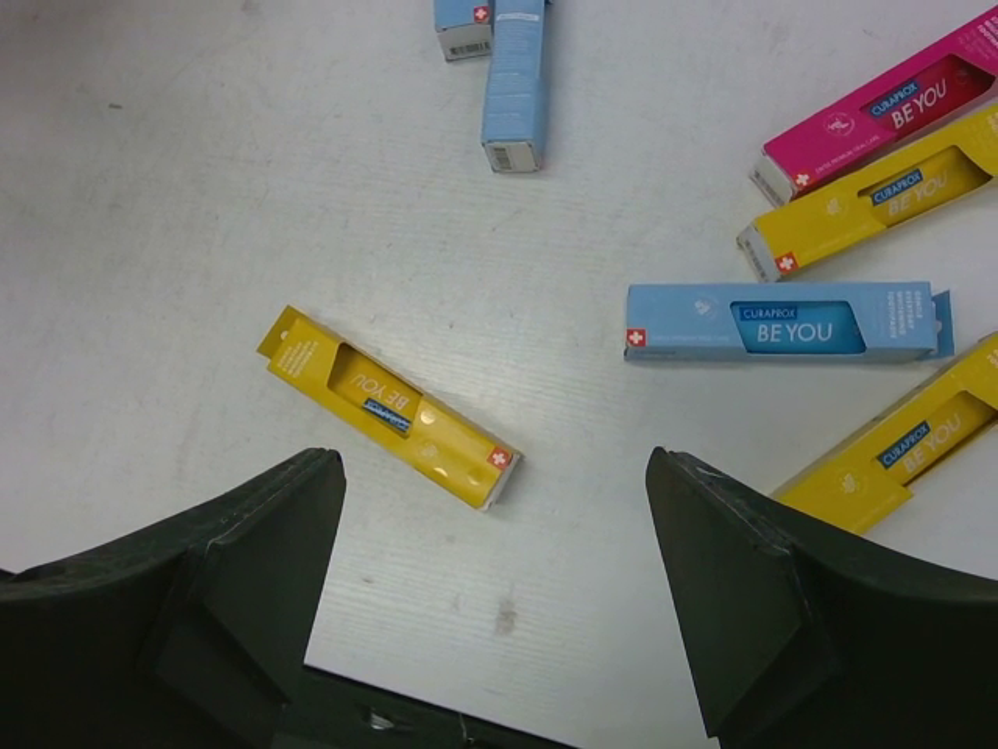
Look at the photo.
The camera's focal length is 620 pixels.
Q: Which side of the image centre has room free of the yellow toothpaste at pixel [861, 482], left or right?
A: left
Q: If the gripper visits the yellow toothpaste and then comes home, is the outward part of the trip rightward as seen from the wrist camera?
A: yes
